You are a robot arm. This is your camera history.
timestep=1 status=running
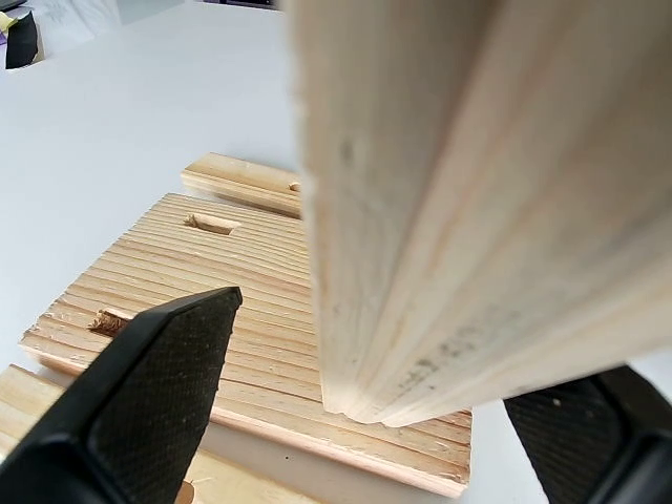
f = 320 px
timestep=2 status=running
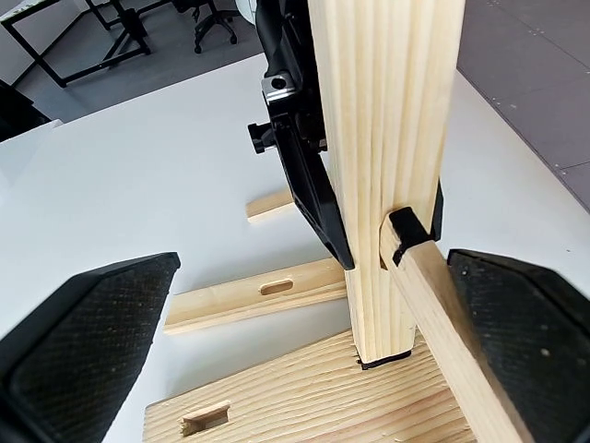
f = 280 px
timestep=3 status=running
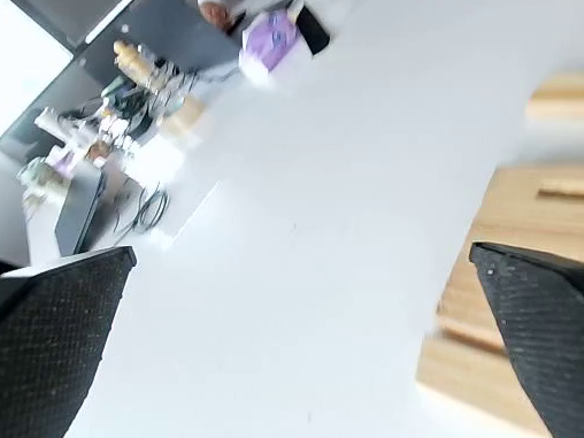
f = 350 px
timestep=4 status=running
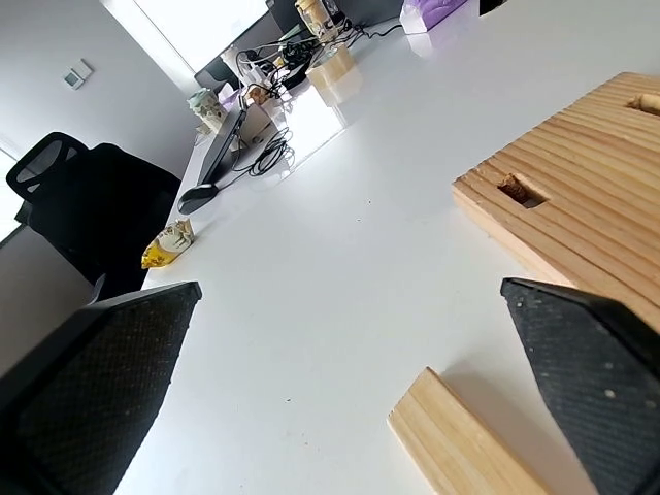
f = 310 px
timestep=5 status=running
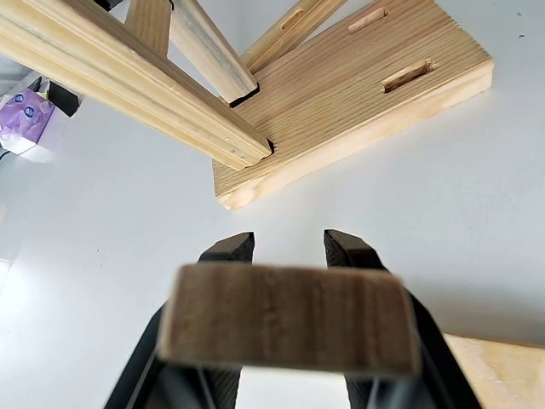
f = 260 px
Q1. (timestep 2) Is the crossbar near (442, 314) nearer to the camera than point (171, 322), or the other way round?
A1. That would be the crossbar near (442, 314).

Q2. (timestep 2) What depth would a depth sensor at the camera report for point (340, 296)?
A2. Around 246 millimeters.

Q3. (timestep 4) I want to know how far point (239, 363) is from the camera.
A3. Maybe 290 millimeters.

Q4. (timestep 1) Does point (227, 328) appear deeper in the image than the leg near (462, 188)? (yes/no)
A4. yes

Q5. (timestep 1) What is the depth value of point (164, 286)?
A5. Point (164, 286) sits about 182 millimeters away.

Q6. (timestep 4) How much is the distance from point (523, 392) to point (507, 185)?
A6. 128 millimeters

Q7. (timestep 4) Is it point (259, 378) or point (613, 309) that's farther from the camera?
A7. The farther one is point (259, 378).

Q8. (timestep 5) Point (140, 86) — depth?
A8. That's 133 millimeters.

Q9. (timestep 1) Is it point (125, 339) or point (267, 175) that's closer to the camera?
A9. Point (125, 339), by the look of it.

